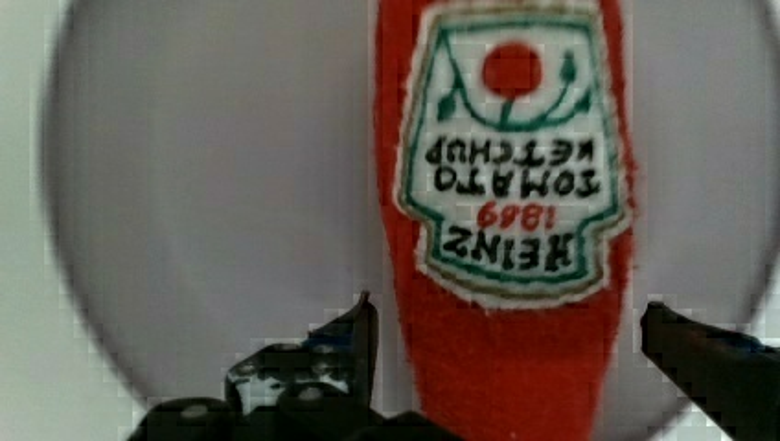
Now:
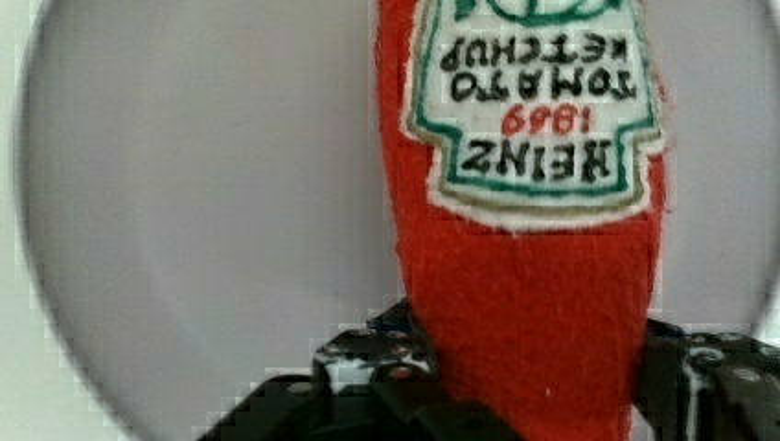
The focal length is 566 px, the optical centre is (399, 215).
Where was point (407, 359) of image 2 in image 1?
on the gripper
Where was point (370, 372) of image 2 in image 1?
on the gripper
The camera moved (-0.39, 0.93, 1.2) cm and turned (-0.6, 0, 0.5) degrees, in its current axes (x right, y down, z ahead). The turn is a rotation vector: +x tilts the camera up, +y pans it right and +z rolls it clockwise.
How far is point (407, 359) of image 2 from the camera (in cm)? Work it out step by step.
Same point in image 1: it moves with the camera, so can't triangulate
Depth by eye ≈ 11.7 cm
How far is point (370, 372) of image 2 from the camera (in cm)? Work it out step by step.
Same point in image 1: it moves with the camera, so can't triangulate
Depth by eye ≈ 11.1 cm
